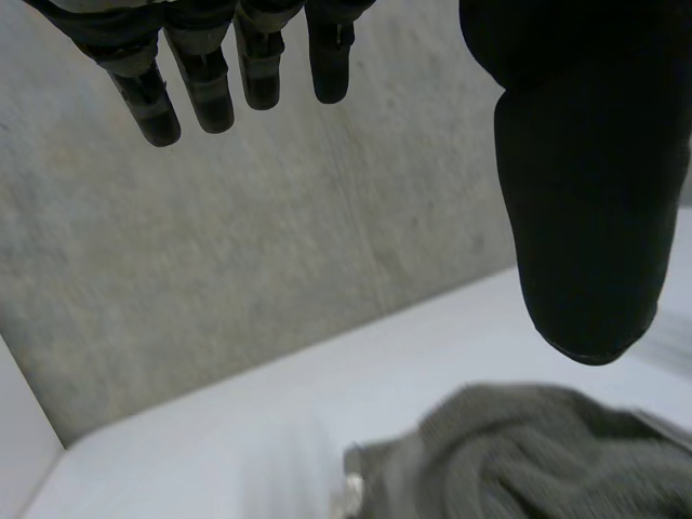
Query: Is pixel (208,354) less than 30cm from the camera? Return a boolean.
Result: False
Query: Need the closer of pixel (394,289) and pixel (21,488) to the camera.
Result: Pixel (21,488)
Query: Guess how far pixel (390,270) is from the lens.
Result: Approx. 75.5cm
Query: Less than 100cm between the lens and pixel (666,366)? Return a boolean.
Result: True
Query: Is pixel (273,341) more distant from the camera than 50cm? Return a boolean.
Result: True
